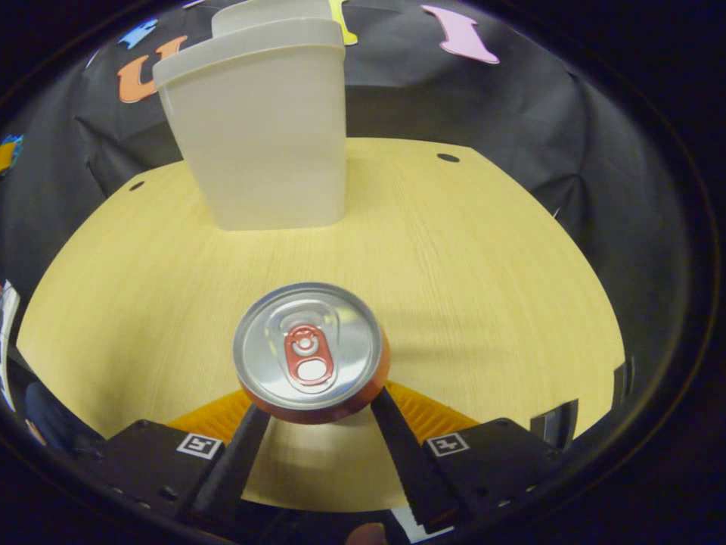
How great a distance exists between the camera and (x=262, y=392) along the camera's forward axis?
0.080 metres

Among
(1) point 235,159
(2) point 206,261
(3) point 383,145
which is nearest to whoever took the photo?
(1) point 235,159

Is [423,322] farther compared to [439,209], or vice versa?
[439,209]

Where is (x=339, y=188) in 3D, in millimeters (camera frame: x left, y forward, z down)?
(23, 255, -107)

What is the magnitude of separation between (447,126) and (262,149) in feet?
1.859

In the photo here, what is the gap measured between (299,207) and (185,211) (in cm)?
22.5

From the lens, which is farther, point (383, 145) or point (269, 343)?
point (383, 145)

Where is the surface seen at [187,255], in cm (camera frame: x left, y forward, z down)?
(21.9, 24.5, -2.7)

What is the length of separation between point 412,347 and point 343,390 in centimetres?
11.9

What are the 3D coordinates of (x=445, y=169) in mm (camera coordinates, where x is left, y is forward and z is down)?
(-175, 431, -234)

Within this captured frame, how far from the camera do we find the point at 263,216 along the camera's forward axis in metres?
0.265

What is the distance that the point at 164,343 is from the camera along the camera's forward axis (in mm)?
166

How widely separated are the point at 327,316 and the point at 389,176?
36.0 cm

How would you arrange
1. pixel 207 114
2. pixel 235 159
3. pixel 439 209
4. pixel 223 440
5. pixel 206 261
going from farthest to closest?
1. pixel 439 209
2. pixel 206 261
3. pixel 235 159
4. pixel 207 114
5. pixel 223 440

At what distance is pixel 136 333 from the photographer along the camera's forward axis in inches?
6.50

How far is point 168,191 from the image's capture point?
36.7 centimetres

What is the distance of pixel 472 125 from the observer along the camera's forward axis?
1.634 ft

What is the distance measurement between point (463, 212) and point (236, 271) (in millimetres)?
320

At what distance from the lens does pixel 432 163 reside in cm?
45.0

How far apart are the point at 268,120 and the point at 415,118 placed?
19.92 inches

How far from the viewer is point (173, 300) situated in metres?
0.200

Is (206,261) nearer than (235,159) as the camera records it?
No

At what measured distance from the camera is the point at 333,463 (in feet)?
0.395
